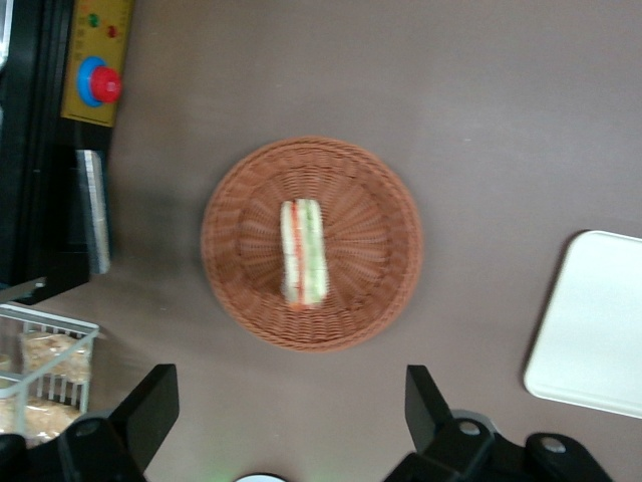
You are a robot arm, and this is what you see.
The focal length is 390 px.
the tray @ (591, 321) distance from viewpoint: 56.5 centimeters.
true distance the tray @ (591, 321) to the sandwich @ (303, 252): 43.6 centimeters.
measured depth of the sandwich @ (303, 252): 48.9 centimeters.
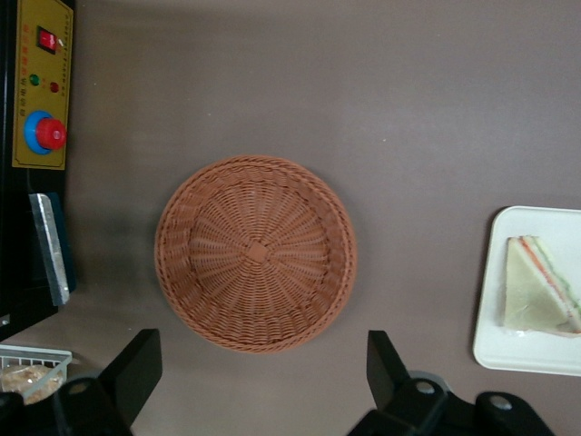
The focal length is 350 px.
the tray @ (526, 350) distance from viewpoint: 56.2 centimeters.
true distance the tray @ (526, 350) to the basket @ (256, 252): 46.1 centimeters.
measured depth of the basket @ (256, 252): 54.7 centimeters.
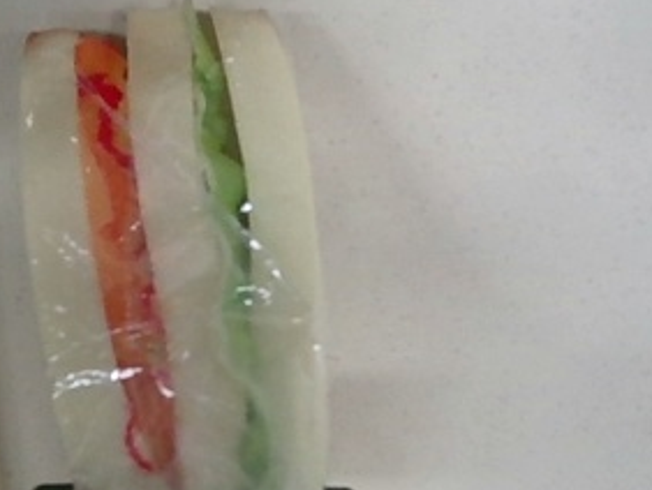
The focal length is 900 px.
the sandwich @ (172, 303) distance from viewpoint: 13.3 centimeters.
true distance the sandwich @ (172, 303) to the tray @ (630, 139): 10.8 centimeters.
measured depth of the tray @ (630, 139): 19.1 centimeters.
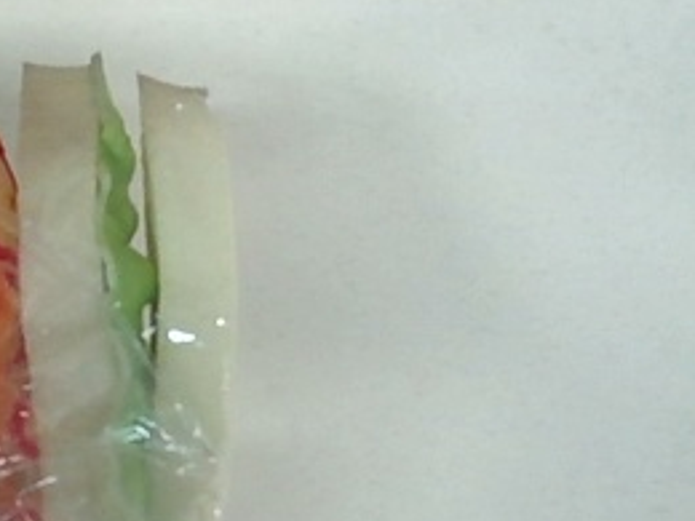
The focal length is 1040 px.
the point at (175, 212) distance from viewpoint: 14.4 centimeters.
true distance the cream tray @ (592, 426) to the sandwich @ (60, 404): 15.8 centimeters.
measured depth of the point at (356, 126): 22.3 centimeters.
